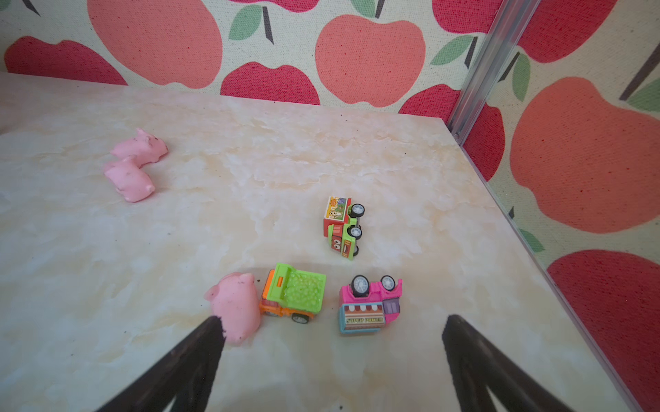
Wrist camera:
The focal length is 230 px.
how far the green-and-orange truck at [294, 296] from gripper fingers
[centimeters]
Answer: 7.4 cm
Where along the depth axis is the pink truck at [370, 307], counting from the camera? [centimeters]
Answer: 16.2 cm
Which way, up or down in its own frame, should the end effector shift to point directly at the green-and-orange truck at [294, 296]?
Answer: down
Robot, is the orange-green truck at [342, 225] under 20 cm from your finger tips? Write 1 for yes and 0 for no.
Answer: 1
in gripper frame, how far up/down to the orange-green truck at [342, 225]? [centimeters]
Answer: down by 2.7 cm
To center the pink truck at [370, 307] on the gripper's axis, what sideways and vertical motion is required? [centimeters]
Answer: right by 2.8 cm / down by 5.1 cm
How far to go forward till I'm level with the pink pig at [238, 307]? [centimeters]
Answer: 4.6 cm
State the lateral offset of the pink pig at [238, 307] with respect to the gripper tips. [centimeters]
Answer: left by 6.2 cm
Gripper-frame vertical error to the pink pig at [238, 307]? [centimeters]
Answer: down by 4.5 cm
